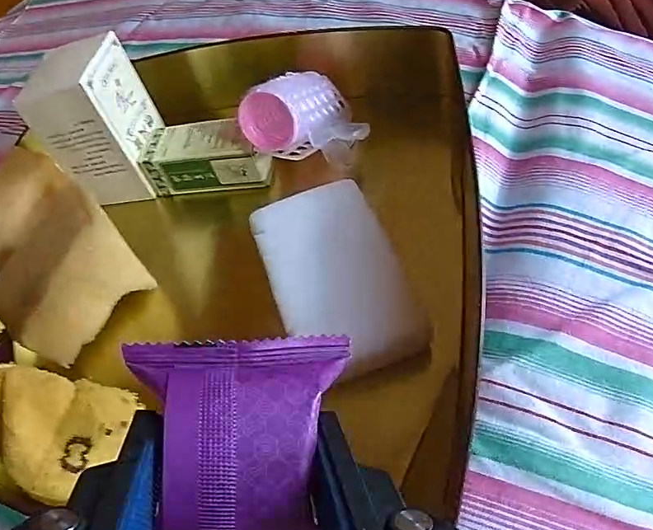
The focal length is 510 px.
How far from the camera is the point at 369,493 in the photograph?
0.091 m

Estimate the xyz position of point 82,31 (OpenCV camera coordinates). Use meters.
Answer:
(-0.274, -0.281, 0.502)

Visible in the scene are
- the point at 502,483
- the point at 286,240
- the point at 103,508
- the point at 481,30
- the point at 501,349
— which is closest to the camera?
the point at 103,508

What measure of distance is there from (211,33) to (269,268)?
0.950 feet

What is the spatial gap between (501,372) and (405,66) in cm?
18.4

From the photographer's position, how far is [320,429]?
111 mm

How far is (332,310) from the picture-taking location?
21.0cm

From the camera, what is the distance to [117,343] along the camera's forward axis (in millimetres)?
243

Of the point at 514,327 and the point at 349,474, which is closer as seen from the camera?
the point at 349,474

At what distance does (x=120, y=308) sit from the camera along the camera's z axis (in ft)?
0.838

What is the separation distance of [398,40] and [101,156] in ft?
0.608

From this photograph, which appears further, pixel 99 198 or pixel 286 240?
pixel 99 198

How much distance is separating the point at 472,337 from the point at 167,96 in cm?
27.1

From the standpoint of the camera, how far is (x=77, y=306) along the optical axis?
0.714ft

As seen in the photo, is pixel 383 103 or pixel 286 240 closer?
pixel 286 240

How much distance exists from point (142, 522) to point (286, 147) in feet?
0.658

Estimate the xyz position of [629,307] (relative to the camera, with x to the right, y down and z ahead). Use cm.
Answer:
(14.7, 1.7, 21.2)

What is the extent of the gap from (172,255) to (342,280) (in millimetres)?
107

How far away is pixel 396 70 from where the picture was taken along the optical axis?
0.291m

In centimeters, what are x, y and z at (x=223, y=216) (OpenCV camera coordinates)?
(-5.8, -2.8, 28.2)

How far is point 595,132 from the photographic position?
27.5 centimetres

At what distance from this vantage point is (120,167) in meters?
0.276

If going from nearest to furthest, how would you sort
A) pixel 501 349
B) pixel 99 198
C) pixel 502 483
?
pixel 502 483 < pixel 501 349 < pixel 99 198
